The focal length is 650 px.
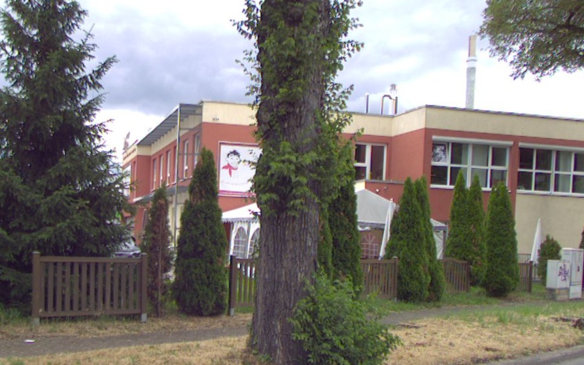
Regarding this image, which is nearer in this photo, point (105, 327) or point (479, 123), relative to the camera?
point (105, 327)

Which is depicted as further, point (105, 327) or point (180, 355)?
point (105, 327)

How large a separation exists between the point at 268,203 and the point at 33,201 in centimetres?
561

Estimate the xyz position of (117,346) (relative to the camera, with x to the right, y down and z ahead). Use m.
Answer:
(-2.06, 1.86, 7.38)

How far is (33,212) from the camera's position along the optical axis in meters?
10.6

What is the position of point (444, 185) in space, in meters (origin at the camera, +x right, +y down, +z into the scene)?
(6.08, 0.18, 28.20)

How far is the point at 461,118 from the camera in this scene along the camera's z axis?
2871 centimetres

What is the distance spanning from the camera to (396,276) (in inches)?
647

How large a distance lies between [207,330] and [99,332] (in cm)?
185

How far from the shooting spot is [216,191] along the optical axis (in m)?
11.9

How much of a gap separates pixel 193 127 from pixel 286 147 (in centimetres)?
2105

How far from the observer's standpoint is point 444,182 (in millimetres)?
28459

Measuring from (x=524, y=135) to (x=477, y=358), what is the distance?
2245 cm

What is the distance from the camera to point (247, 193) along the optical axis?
21.1 feet

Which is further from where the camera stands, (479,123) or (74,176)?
(479,123)

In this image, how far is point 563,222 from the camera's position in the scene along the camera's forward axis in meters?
30.3

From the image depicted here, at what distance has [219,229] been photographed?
11774mm

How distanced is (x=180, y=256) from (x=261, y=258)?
5327mm

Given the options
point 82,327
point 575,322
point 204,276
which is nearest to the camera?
point 82,327

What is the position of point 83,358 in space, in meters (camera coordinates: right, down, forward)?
(-2.18, 1.76, 6.47)

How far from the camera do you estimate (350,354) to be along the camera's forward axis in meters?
6.54

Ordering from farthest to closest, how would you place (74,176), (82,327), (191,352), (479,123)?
(479,123), (74,176), (82,327), (191,352)

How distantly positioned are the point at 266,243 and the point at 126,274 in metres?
4.54
